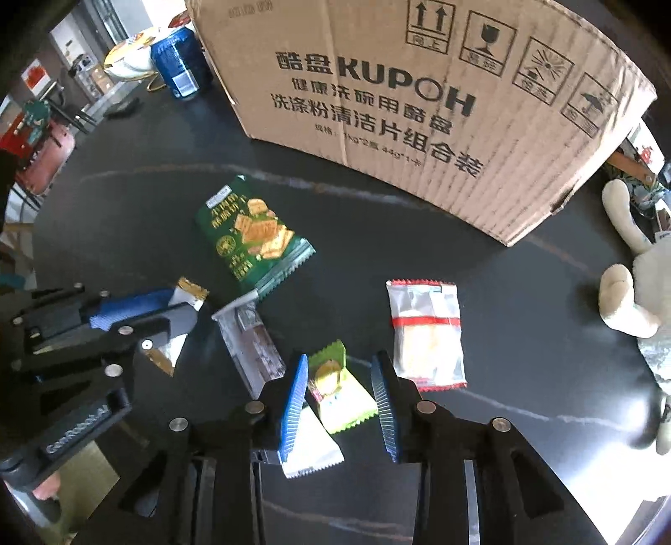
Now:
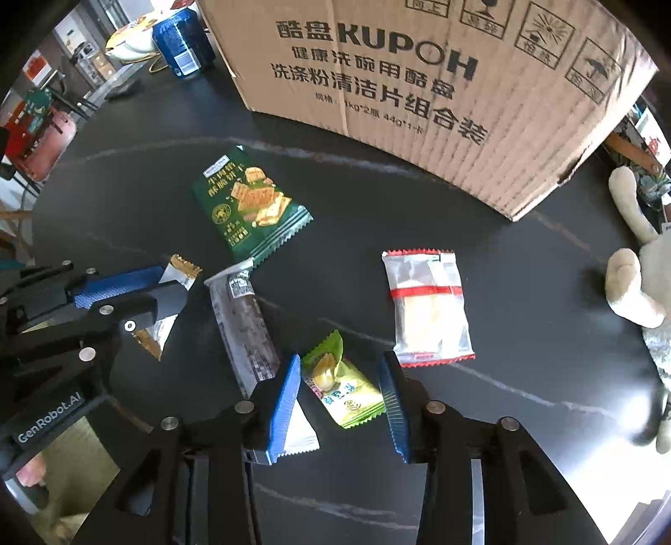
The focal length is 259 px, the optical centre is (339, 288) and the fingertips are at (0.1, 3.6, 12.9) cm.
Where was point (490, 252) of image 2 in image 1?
[487, 277]
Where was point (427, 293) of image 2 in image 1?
[427, 322]
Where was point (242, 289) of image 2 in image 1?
[251, 320]
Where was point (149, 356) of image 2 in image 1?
[160, 372]
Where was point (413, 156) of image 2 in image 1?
[411, 186]
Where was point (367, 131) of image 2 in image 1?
[366, 162]
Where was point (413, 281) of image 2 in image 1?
[414, 310]
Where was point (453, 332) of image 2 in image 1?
[448, 361]
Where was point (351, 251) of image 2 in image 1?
[355, 282]
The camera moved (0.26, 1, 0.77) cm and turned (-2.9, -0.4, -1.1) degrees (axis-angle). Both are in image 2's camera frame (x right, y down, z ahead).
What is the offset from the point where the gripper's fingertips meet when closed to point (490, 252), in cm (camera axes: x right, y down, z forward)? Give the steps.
In image 1: (487, 277)
Lens distortion: too large to triangulate
Depth ≈ 13.9 cm
Right of the camera ≈ 9.3 cm
Down from the camera ≈ -2.2 cm
Offset = (right, down, depth) - fingertips = (9.3, -2.2, 13.9) - (0.1, 3.6, 12.9) = (9.2, -5.8, 1.0) cm
Between the fingers? no
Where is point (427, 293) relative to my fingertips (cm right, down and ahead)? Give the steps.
In image 1: (427, 322)
Lens distortion: too large to triangulate
Depth ≈ 12.8 cm
Right of the camera ≈ 4.5 cm
Down from the camera ≈ 0.2 cm
Offset = (right, down, depth) - fingertips = (4.5, 0.2, 12.8) - (0.1, 3.6, 12.9) = (4.4, -3.4, -0.1) cm
Between the fingers? no
